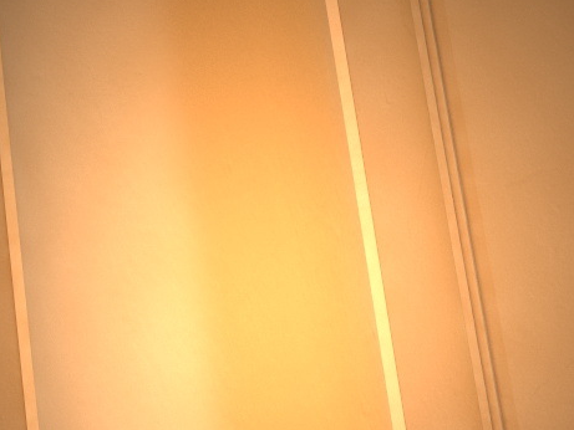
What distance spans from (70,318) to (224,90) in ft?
2.82

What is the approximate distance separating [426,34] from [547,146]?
0.42 metres

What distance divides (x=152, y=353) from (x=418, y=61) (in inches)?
45.1

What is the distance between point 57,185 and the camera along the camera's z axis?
10.4 feet

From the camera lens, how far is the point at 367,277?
2.88m

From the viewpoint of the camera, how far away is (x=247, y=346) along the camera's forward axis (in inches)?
126

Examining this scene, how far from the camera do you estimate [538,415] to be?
245 centimetres

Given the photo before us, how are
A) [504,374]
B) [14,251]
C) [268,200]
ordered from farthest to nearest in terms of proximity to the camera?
1. [268,200]
2. [14,251]
3. [504,374]

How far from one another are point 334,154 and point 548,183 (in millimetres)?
721

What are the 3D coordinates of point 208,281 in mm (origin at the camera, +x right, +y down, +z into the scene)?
(-233, 198, 3275)

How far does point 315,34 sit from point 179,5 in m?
0.54

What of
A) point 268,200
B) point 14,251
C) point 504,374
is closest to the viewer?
point 504,374

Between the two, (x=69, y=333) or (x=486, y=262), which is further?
(x=69, y=333)

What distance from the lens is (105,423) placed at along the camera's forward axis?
3.04 m

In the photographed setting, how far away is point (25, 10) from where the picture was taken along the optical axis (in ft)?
10.6

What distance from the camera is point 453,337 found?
2572 millimetres

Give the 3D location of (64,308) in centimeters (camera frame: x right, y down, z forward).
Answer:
(-62, 26, 304)

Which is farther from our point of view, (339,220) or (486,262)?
(339,220)

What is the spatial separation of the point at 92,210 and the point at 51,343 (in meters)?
0.45

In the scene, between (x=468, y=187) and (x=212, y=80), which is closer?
(x=468, y=187)

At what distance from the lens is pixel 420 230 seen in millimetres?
2655

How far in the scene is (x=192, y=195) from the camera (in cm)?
334

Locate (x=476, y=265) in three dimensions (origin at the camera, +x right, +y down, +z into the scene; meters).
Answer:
(0.44, 0.12, 2.58)
